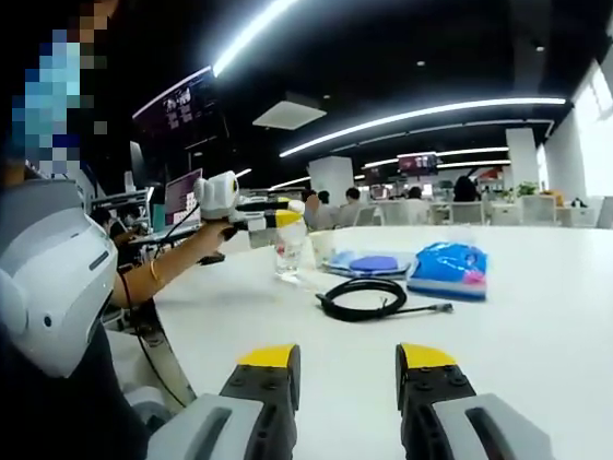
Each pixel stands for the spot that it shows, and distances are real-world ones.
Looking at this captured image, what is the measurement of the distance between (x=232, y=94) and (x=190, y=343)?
389.7cm

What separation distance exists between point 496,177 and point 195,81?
5972 millimetres

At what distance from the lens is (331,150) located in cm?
530.9

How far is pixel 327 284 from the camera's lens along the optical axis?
0.439m

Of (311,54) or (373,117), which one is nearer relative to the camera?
(311,54)

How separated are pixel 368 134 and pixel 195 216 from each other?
4834 mm

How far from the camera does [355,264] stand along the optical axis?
0.494m

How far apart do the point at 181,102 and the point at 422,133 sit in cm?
532.2

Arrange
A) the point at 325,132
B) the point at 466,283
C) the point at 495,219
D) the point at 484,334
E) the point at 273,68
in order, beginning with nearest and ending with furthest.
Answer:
the point at 484,334 → the point at 466,283 → the point at 495,219 → the point at 273,68 → the point at 325,132

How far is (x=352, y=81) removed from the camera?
3.105 m

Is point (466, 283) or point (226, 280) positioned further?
point (226, 280)

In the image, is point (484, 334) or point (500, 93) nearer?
point (484, 334)

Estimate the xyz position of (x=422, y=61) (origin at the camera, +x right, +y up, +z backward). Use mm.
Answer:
(1484, 2416, -2313)

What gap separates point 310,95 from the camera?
355.8 cm

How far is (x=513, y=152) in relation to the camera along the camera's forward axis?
3737mm

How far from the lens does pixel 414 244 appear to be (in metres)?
0.687

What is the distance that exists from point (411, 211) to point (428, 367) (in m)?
3.026

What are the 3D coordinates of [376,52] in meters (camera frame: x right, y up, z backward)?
(0.792, 2.348, -2.285)

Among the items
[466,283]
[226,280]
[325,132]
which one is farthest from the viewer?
[325,132]

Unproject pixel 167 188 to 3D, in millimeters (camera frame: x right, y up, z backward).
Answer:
(-767, 231, -1092)

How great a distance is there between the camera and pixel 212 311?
361 mm

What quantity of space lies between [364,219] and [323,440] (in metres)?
3.491

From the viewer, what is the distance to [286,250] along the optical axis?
400mm
